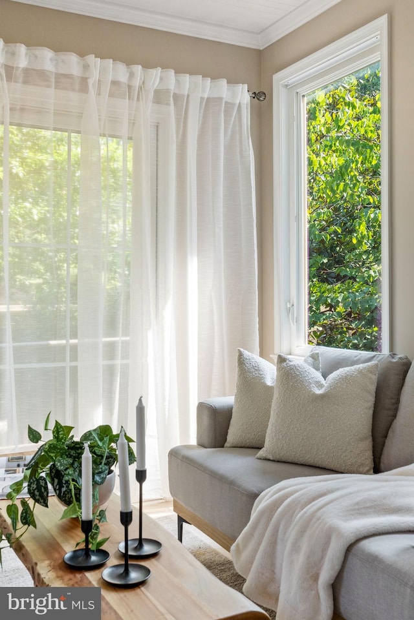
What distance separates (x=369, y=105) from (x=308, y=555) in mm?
2354

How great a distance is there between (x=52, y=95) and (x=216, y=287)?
1419mm

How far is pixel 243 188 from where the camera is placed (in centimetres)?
377

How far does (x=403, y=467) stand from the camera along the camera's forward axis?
2141mm

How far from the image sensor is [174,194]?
11.6 ft

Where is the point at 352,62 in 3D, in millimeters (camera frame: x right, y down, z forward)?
(788, -1346, 3275)

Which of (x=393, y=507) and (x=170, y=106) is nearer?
(x=393, y=507)

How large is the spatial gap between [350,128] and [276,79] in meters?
0.74

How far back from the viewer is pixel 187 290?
3578mm

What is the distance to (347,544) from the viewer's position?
1653mm

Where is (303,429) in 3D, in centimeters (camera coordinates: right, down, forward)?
(39, 48, 243)

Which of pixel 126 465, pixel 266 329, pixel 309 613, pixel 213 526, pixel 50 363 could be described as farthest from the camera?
pixel 266 329

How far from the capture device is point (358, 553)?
1.63m

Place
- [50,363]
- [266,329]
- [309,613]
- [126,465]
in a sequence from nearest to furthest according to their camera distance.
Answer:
[126,465]
[309,613]
[50,363]
[266,329]

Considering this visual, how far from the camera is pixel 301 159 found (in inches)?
146

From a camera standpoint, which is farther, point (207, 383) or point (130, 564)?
point (207, 383)

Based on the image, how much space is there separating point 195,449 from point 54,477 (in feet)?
3.75

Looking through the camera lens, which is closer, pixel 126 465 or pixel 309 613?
pixel 126 465

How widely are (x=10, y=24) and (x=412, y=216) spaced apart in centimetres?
232

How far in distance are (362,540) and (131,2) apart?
3058 millimetres

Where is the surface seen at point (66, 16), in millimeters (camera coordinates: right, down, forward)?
(-781, -1632, 3352)

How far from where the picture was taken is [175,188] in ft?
11.7

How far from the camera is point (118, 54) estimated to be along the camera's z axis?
350 centimetres
